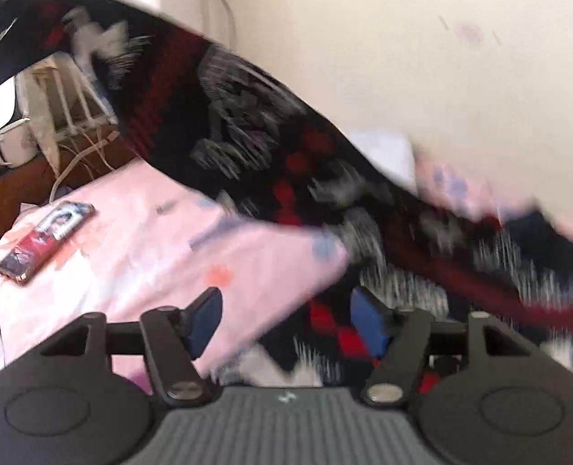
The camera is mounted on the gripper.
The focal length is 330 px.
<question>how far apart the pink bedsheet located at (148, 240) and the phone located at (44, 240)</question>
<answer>Roughly 15.6 cm in a straight line.</answer>
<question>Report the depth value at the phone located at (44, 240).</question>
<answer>That's 36.4 cm.</answer>
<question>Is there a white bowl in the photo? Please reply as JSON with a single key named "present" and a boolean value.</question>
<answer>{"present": false}</answer>
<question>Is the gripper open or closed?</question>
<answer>It is open.</answer>
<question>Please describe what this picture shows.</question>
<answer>A black two-jawed gripper is seen above a pink patterned sheet, with dark, red-patterned fabric stretching across the view and a phone-like object lying at the left.</answer>
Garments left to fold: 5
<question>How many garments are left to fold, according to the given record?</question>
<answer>There are 5 garments left to fold.</answer>
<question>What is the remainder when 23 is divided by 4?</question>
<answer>The remainder is 3.</answer>
